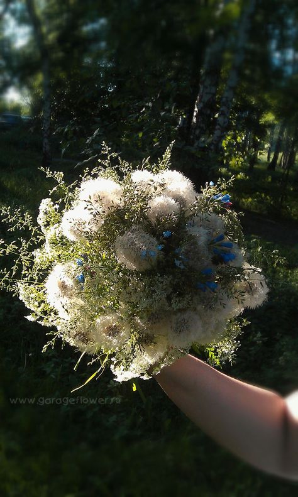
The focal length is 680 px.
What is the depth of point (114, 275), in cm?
85.6
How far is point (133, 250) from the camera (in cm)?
81.7
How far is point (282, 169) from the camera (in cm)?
75.5
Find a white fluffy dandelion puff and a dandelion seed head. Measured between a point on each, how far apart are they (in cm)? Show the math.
White fluffy dandelion puff: at (61, 289), depth: about 91.9 cm
Dandelion seed head: at (136, 249), depth: about 81.5 cm
Offset in the image plane: about 11.7 cm
Depth offset = 91.9 - 81.5 = 10.4 cm
Straight-line distance = sqrt(offset in the image plane^2 + depth offset^2) = sqrt(11.7^2 + 10.4^2) = 15.7 cm
